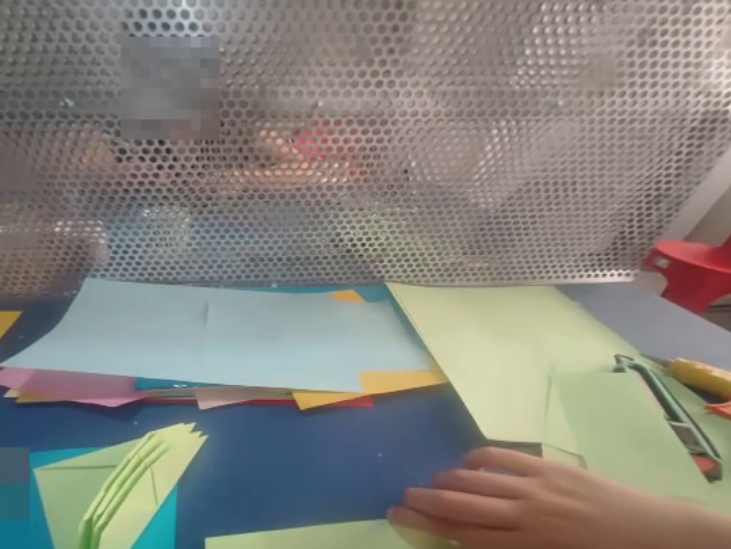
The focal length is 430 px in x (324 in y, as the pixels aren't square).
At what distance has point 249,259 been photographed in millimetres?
569

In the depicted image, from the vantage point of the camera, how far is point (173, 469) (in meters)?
0.233

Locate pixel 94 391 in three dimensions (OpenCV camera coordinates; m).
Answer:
(-0.224, 0.126, 0.300)

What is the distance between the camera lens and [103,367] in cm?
32.9

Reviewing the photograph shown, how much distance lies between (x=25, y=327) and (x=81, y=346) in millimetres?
92

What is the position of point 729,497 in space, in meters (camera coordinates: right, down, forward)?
(0.226, 0.191, 0.304)

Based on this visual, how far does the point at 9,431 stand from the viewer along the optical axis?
242 millimetres

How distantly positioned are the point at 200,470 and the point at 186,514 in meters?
0.039

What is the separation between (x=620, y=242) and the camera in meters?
0.661

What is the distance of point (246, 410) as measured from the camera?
0.314 meters

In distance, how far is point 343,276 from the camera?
1.866 ft

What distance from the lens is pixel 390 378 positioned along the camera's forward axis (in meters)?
0.363

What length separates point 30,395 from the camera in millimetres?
287

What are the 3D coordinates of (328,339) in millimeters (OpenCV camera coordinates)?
(-38, 86, 419)
